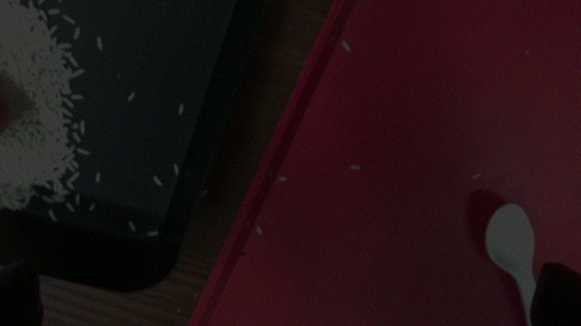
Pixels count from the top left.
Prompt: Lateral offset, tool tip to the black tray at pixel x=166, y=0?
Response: 6.4 cm to the left.

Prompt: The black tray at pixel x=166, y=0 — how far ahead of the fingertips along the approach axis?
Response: 19.2 cm.

